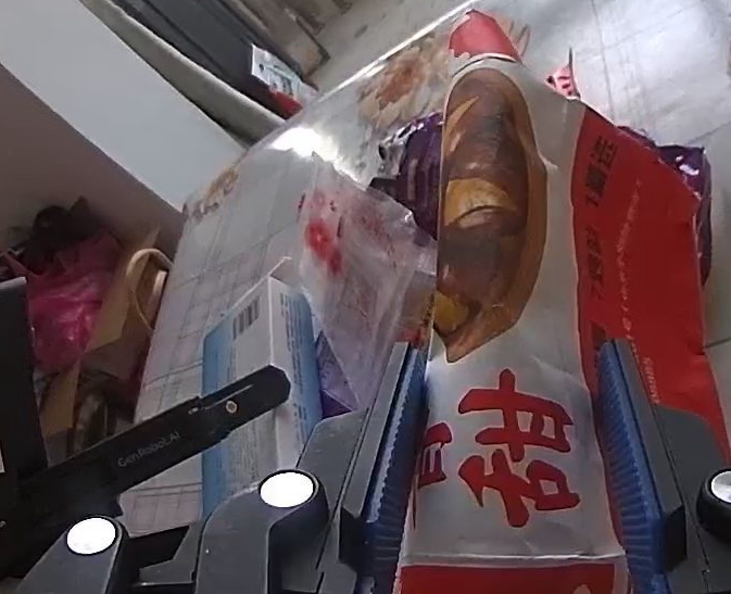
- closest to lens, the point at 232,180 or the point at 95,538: point at 95,538
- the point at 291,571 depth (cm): 7.6
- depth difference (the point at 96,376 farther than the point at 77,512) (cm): 103.2
